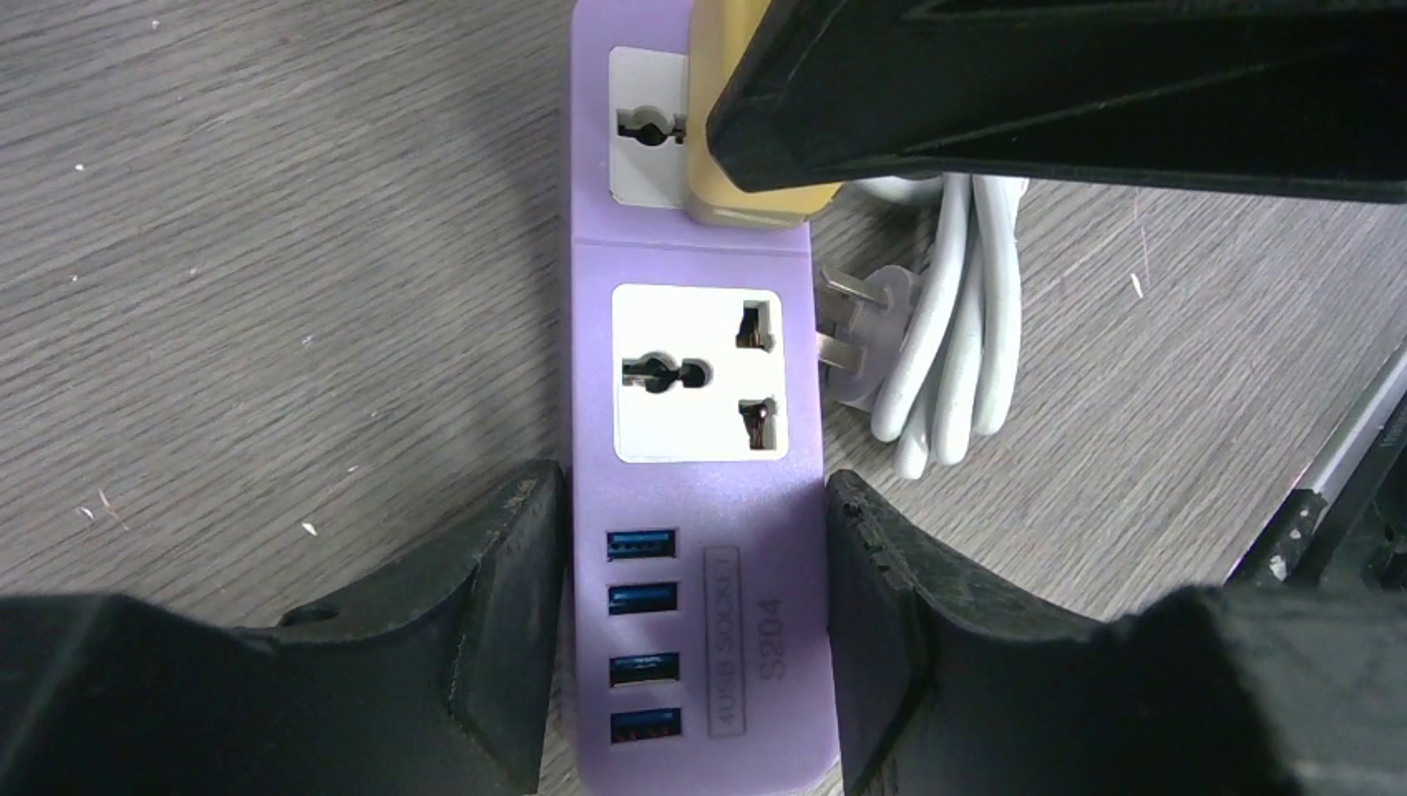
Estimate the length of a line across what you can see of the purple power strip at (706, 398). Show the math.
Physical size ≈ 4.8 cm
Opposite edges: (568, 398), (818, 398)
Apparent size = 818 − 568 = 250 px
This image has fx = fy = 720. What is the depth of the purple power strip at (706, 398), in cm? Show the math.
Distance from the camera = focal length × physical size / apparent size = 720 × 4.8 / 250 = 13.8 cm
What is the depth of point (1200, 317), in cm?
25.0
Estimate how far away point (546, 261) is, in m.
0.162
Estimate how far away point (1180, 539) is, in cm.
22.8
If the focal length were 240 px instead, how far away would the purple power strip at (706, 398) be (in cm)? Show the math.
Distance from the camera = focal length × physical size / apparent size = 240 × 4.8 / 250 = 4.6 cm
